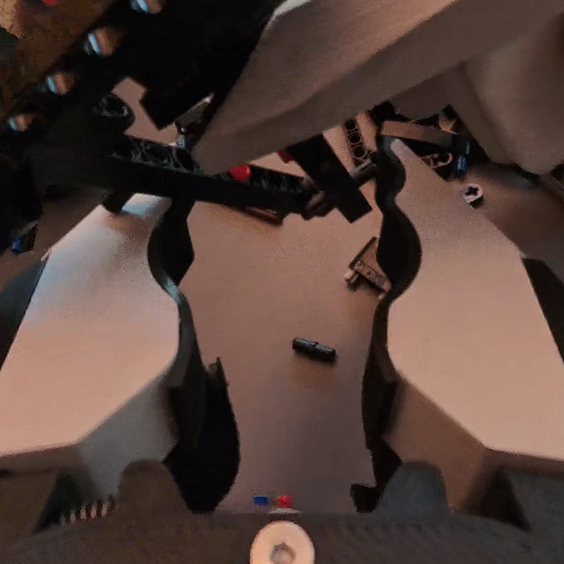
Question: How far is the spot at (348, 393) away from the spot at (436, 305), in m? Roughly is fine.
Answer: 0.12m.

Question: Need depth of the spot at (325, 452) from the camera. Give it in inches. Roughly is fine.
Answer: 8in.

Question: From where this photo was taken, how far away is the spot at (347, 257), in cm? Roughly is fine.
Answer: 21cm.

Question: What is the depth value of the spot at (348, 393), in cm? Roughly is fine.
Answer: 20cm.

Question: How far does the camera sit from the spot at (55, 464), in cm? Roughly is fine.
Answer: 7cm.

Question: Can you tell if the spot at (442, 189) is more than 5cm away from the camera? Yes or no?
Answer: Yes.

